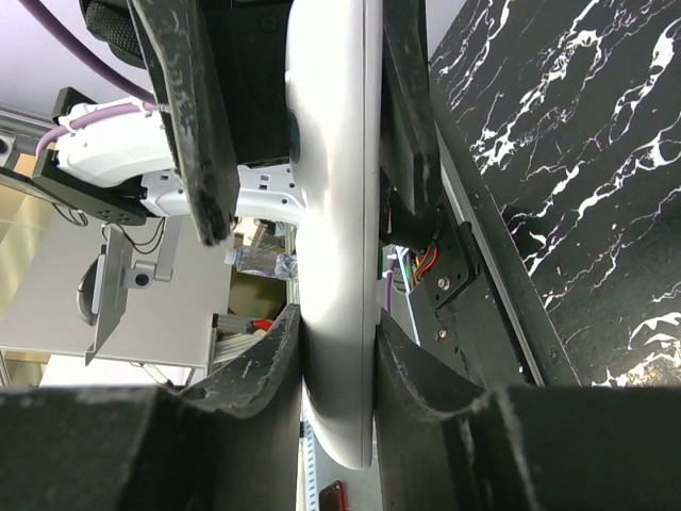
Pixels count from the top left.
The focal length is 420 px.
farther from camera: point (417,263) or point (507,120)? Tell me briefly.
Point (417,263), by depth.
I want to know how far point (549,28) is from the camera. (in meters) Tell me briefly.
Estimated at 0.404 metres.
Guess how far point (413,295) is from the lens. (in meters) Tell me briefly.
Estimated at 0.522 metres.
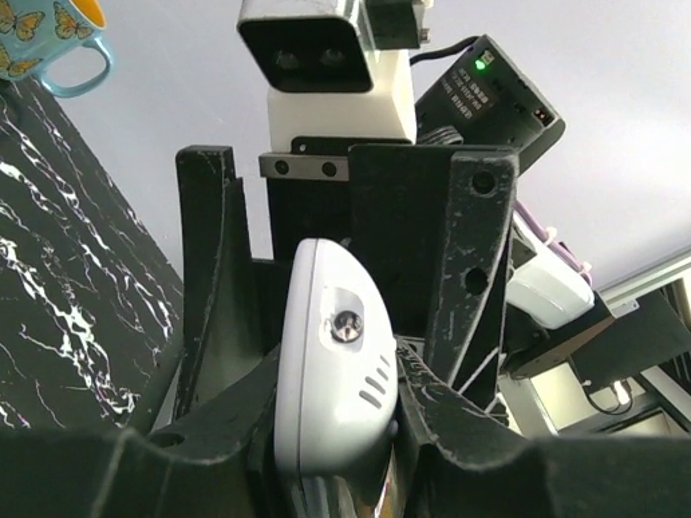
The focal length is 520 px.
farther from camera: point (429,196) or point (228,51)? Tell me briefly.
Point (228,51), by depth.
I want to know how far point (226,80) is from the camera. (in meters) Tell me briefly.
Estimated at 0.697 metres.
Guess how far point (121,382) is from the lens. (in meters) Tell me briefly.
Estimated at 0.482 metres.
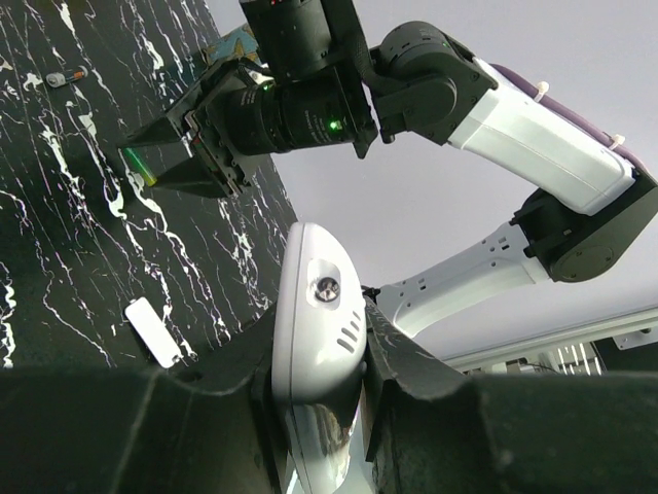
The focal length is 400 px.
farther from camera: point (290,121) or point (555,77)? Tell me briefly.
Point (555,77), by depth.
I want to know how far point (474,317) is from the camera. (in meters) Tell me briefly.
Estimated at 0.852 metres.
Guess how far point (185,239) is from the lens. (in meters) Tell me briefly.
Estimated at 0.422 metres.
